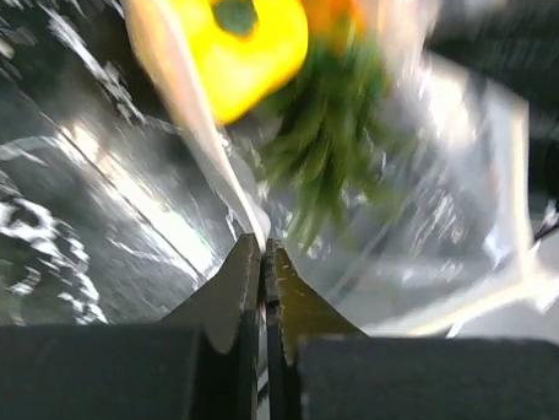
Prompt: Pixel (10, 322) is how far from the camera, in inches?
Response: 11.2 in.

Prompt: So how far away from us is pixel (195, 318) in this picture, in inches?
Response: 3.2 in.

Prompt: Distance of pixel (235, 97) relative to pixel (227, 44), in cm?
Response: 2.3 cm.

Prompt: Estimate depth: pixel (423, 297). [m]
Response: 0.441 m.

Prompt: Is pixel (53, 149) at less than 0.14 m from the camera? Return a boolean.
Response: False

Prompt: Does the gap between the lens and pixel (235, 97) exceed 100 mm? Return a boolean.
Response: True

